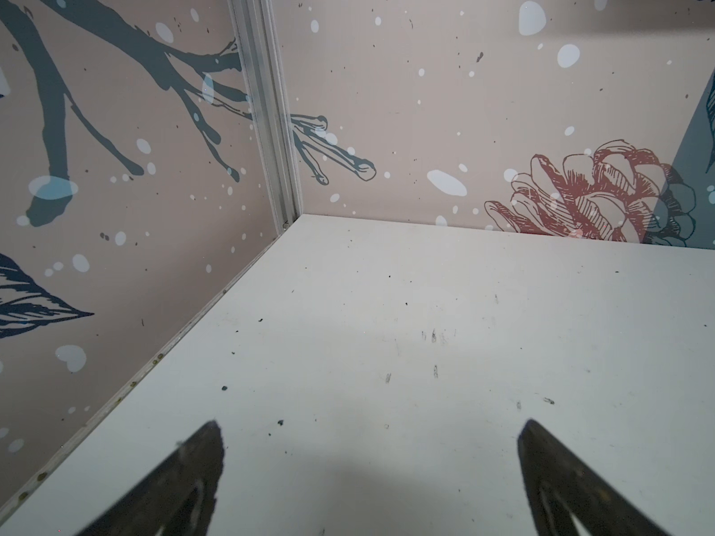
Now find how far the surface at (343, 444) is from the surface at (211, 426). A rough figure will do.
14 cm
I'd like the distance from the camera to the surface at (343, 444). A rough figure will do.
21 cm
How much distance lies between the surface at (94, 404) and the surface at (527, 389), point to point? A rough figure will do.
38 cm
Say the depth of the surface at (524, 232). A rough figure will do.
46 cm
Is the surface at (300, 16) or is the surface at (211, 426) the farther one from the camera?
the surface at (300, 16)
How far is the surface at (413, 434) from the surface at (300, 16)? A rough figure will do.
49 cm
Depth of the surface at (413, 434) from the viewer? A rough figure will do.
21 cm
